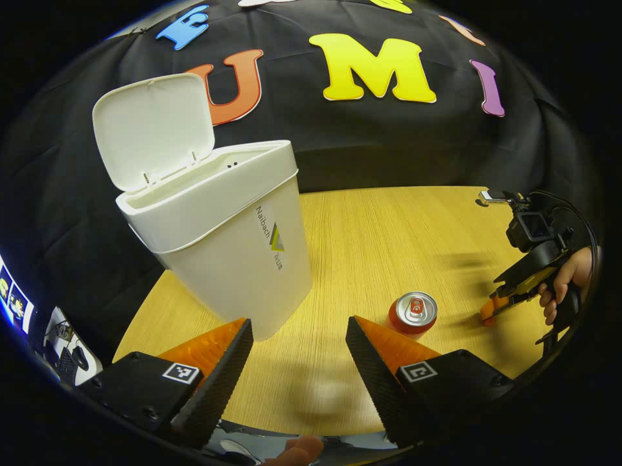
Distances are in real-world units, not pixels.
[request] Distance of the spot at pixel (391, 164) relative to the spot at pixel (375, 208)? Answer in a sentence.
[reply] The distance from the spot at pixel (375, 208) to the spot at pixel (391, 164) is 17.9 centimetres.
[request] Distance of the spot at pixel (148, 217) relative to the spot at pixel (217, 299)? Answer in a sentence.
[reply] The distance from the spot at pixel (217, 299) to the spot at pixel (148, 217) is 12.4 centimetres.
[request] Distance of the spot at pixel (376, 210) relative to the spot at pixel (155, 352)? Answer in a sentence.
[reply] The distance from the spot at pixel (155, 352) to the spot at pixel (376, 210) is 67.0 centimetres.
[request] hey which is further back, the spot at pixel (217, 299) or the spot at pixel (391, 164)
Answer in a sentence.
[reply] Comparing how far the spot at pixel (217, 299) and the spot at pixel (391, 164) are from the camera, the farther is the spot at pixel (391, 164).
[request] depth of the spot at pixel (300, 142)
Answer in a sentence.
[reply] The range from the camera to the spot at pixel (300, 142) is 54.4 centimetres.
[request] Give me the range from the camera to the spot at pixel (376, 210). Answer in a sentence.
[reply] Judging by eye, the spot at pixel (376, 210) is 56.2 centimetres from the camera.
[request] Next: the spot at pixel (148, 217) or the spot at pixel (155, 352), which is closer to the camera? Answer in a sentence.
[reply] In the comparison between the spot at pixel (148, 217) and the spot at pixel (155, 352), the closer to the camera is the spot at pixel (148, 217).
[request] So how far away from us is the spot at pixel (375, 208) in this picture? Answer in a sentence.
[reply] Looking through the camera, the spot at pixel (375, 208) is about 57.1 centimetres away.
